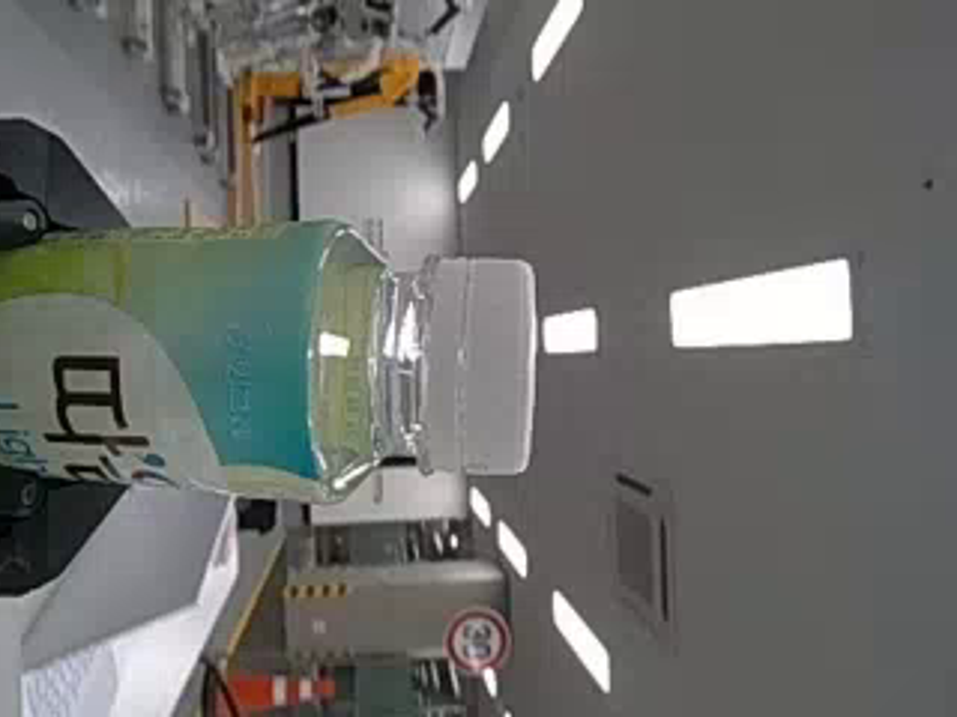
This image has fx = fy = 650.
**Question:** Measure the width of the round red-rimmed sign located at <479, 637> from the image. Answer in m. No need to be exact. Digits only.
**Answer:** 0.4

